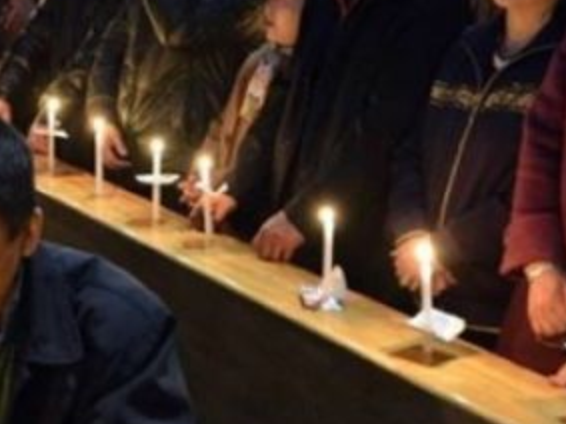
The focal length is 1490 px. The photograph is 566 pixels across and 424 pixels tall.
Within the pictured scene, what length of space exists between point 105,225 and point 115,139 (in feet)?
2.32

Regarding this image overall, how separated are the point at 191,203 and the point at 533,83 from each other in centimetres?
103

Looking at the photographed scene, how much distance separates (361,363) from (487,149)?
634 mm

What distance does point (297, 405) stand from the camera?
10.5 ft

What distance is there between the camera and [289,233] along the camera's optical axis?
11.5 ft

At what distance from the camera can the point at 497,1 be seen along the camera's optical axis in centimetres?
326

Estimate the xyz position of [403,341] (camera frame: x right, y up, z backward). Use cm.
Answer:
(23, -25, -295)

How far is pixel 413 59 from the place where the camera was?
3.48 m

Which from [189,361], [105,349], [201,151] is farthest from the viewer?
[201,151]

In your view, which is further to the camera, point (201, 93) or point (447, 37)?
point (201, 93)

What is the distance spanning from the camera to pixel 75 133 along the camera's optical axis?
193 inches

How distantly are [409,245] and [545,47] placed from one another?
512mm

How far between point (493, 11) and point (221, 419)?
143 centimetres

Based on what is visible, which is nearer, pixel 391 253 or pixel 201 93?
pixel 391 253

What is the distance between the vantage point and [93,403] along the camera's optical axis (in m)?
2.04

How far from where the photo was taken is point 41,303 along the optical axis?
6.74 ft

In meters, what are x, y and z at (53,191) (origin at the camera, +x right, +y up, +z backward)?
(-0.66, 0.06, -4.26)

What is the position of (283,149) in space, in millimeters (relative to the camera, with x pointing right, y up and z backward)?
(-1, 158, -3773)

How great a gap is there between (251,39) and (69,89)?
81 cm

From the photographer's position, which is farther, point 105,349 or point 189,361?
point 189,361

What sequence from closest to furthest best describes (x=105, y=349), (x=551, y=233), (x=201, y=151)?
(x=105, y=349), (x=551, y=233), (x=201, y=151)

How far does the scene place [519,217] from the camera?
3.10 metres

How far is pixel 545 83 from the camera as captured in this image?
10.3 ft
